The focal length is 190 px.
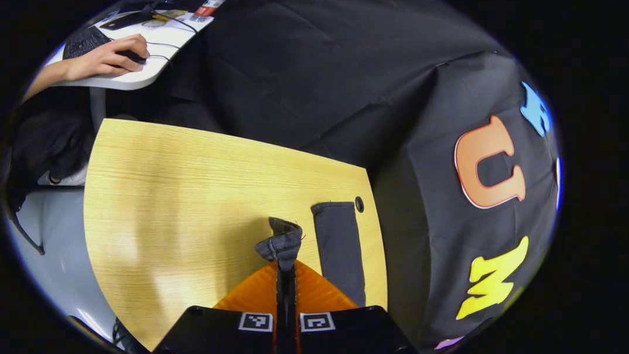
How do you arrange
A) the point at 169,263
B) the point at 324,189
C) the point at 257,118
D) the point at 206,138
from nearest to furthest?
the point at 169,263 < the point at 206,138 < the point at 324,189 < the point at 257,118

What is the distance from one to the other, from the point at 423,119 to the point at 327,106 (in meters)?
0.37

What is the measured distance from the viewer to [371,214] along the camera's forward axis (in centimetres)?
62.1

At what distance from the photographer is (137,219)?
0.442ft

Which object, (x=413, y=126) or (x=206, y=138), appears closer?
(x=206, y=138)

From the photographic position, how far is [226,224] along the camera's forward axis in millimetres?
228

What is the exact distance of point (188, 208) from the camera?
7.61 inches

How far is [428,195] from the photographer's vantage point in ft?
1.77

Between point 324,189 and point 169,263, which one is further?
point 324,189

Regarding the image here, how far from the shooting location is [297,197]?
358mm

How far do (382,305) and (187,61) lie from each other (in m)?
1.34

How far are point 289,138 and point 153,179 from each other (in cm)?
68.6

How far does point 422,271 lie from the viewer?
50.6 centimetres

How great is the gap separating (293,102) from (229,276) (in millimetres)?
686

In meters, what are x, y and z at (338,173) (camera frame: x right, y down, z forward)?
(0.066, -0.012, 0.513)

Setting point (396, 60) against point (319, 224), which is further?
point (396, 60)

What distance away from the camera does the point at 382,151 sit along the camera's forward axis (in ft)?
2.28

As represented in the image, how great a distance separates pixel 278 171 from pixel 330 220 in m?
0.17

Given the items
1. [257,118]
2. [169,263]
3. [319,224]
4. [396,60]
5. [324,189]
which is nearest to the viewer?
[169,263]

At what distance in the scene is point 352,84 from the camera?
2.019 feet

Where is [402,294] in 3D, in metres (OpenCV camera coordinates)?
(0.366, 0.504, 0.539)

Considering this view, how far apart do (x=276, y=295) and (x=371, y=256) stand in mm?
554

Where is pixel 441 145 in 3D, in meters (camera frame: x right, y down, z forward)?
(0.429, -0.124, 0.515)
